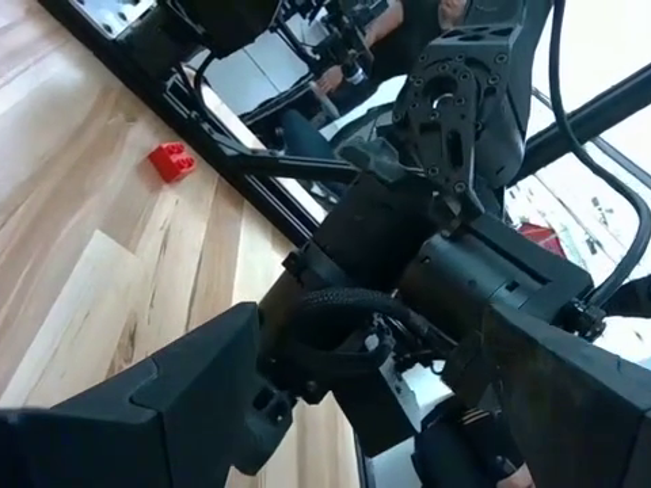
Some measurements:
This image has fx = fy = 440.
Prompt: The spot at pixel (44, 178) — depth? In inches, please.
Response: Depth: 11.7 in.

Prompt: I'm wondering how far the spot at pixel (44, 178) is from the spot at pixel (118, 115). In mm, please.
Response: Looks like 134 mm.

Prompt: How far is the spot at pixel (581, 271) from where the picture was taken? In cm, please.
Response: That's 18.0 cm.

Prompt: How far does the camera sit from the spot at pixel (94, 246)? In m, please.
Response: 0.303 m, roughly.

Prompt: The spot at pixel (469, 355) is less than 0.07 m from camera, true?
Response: no

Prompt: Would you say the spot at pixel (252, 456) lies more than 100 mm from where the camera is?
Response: yes

